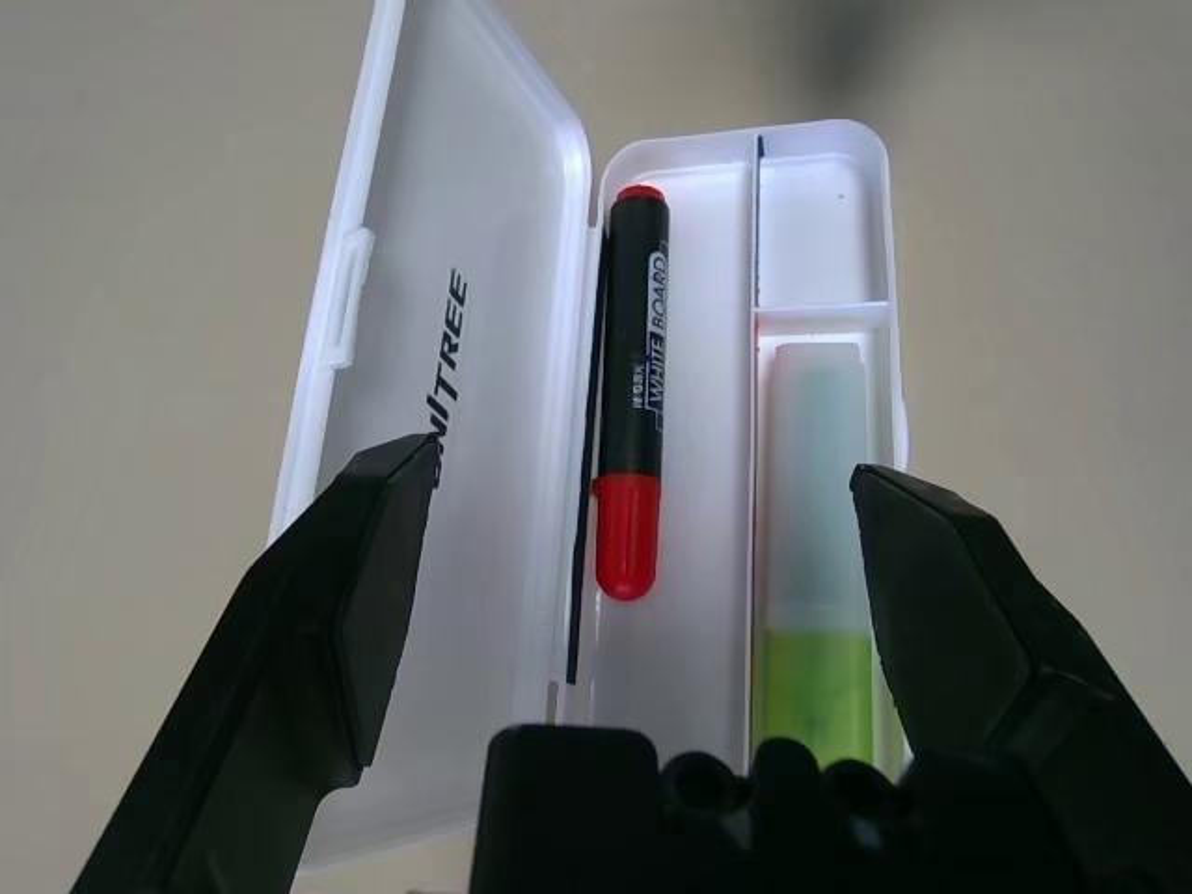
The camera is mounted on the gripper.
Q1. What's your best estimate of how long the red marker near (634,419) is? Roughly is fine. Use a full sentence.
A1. In the real world, the longest dimension of the red marker near (634,419) is about 126 mm.

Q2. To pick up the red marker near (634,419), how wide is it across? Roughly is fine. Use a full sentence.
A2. To grasp the red marker near (634,419), the gripper must open about 17 mm.

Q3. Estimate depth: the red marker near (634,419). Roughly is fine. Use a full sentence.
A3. From the lens, the red marker near (634,419) is about 204 mm away.

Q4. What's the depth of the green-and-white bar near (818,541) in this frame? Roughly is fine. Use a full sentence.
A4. Measured from the camera, the green-and-white bar near (818,541) is 188 mm away.

